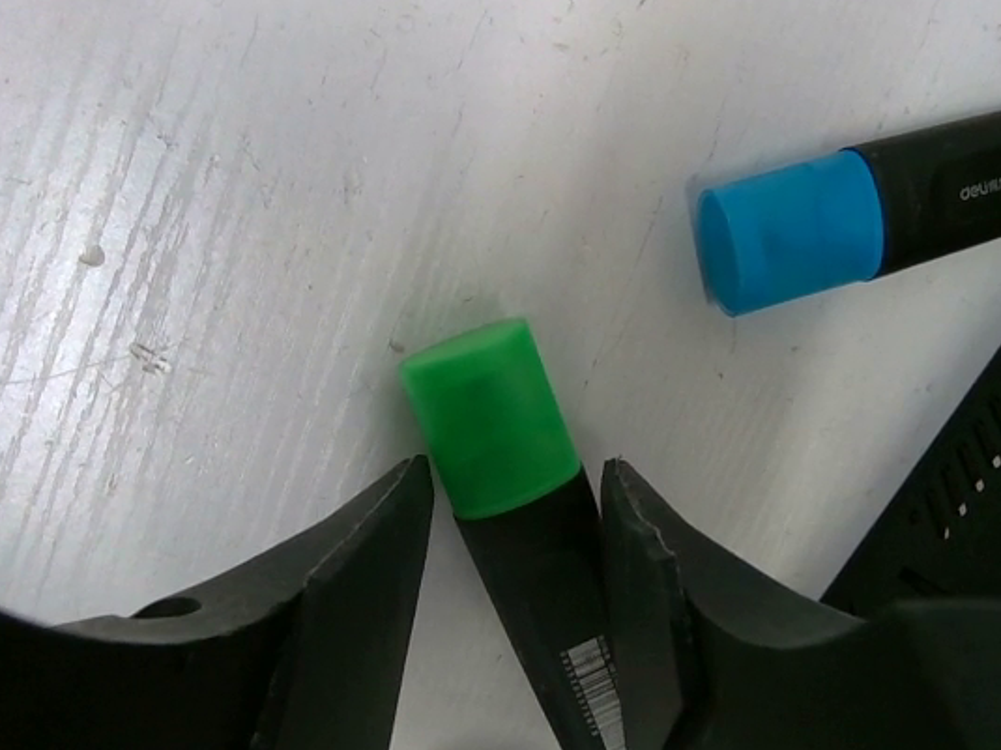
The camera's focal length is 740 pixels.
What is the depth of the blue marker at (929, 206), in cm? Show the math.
True span: about 2.5 cm
Opposite edges: (910, 135), (942, 254)
Span in the image = sqrt((942 - 910)^2 + (254 - 135)^2) = 123 px
Distance from the camera = focal length * true span / span in the image = 740 * 2.5 / 123 = 15.0 cm
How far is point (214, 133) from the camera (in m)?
0.129
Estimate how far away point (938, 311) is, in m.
0.167
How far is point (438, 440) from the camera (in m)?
0.136
